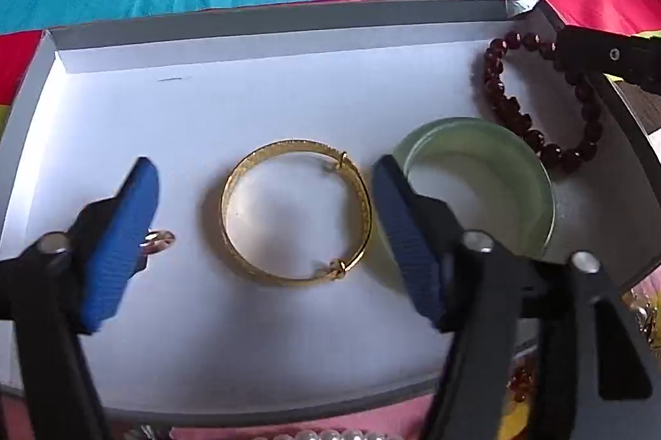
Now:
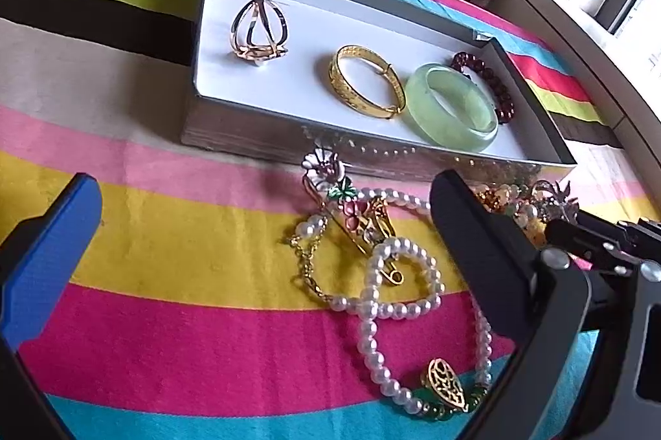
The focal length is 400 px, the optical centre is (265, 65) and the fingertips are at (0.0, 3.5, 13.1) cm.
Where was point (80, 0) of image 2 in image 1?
out of view
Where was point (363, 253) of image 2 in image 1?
out of view
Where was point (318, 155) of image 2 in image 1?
[143, 430]
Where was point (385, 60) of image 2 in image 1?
[333, 145]
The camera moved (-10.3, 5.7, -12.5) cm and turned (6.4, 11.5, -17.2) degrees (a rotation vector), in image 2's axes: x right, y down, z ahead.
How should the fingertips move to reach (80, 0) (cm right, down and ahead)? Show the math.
In image 1: out of view, so can't triangulate
Estimated depth ~ 23.1 cm
Right of the camera ~ -11.7 cm
Down from the camera ~ -4.1 cm
Offset = (right, down, depth) - fingertips = (-11.7, -4.1, 23.1) - (0.0, 3.5, 13.1) = (-11.7, -7.6, 10.0) cm
Between the fingers? no
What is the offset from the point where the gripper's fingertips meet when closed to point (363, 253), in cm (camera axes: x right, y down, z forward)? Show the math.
In image 1: out of view, so can't triangulate
Estimated depth ~ 16.4 cm
Right of the camera ~ 4.5 cm
Down from the camera ~ 8.6 cm
Offset = (right, down, depth) - fingertips = (4.5, 8.6, 16.4) - (0.0, 3.5, 13.1) = (4.5, 5.1, 3.3) cm
Between the fingers? no
